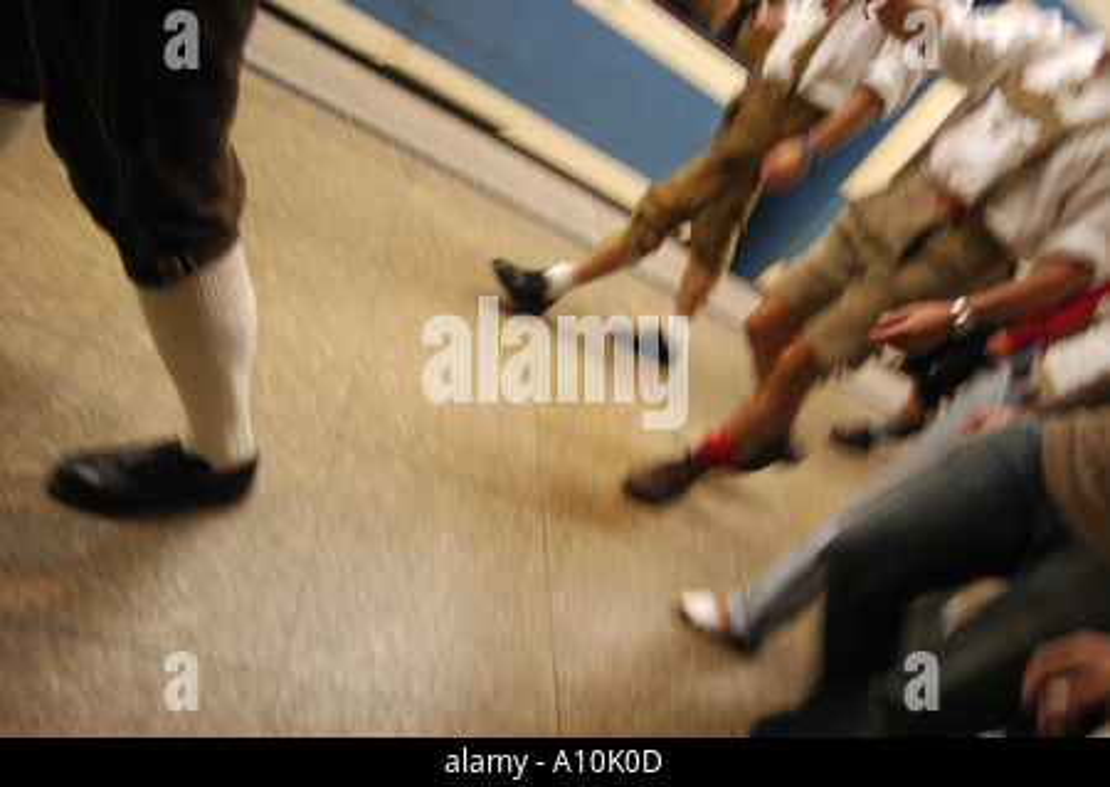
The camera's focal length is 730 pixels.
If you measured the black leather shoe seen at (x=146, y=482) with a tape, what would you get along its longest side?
Maybe 31.6 cm.
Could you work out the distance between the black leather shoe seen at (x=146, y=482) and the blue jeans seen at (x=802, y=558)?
108.5 cm or so.
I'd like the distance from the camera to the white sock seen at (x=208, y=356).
Looks like 101.5 cm.
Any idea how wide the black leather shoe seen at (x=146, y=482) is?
The black leather shoe seen at (x=146, y=482): about 9.6 cm.
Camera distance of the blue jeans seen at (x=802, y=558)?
The blue jeans seen at (x=802, y=558) sits about 126.6 cm away.
